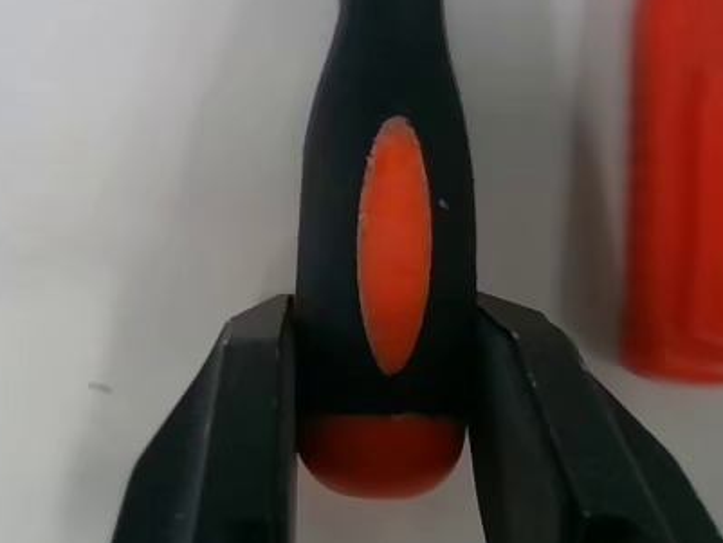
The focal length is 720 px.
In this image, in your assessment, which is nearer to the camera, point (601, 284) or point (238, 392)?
point (238, 392)

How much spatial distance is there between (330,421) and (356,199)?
26mm

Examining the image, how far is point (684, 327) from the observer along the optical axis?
0.341 ft

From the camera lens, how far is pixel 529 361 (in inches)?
2.89

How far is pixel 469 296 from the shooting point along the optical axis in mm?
86

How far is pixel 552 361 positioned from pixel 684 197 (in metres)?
0.050

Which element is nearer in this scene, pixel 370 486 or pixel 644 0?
pixel 370 486

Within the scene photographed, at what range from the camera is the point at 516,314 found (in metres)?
0.084

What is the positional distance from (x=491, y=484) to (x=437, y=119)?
4.4 cm

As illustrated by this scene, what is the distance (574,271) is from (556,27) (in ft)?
0.137

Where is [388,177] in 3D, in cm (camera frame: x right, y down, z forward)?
(0.3, -1.1, 8.5)

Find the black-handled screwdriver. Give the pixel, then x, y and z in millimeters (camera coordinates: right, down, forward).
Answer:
(388, 208), at (3, -7, 84)

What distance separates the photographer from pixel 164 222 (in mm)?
109

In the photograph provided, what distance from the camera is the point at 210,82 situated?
113 millimetres

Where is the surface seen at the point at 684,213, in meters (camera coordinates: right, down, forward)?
(0.048, -0.009, 0.108)

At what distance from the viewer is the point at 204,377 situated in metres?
0.072

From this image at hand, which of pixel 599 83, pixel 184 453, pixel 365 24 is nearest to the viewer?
pixel 184 453

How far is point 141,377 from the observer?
10.4 cm
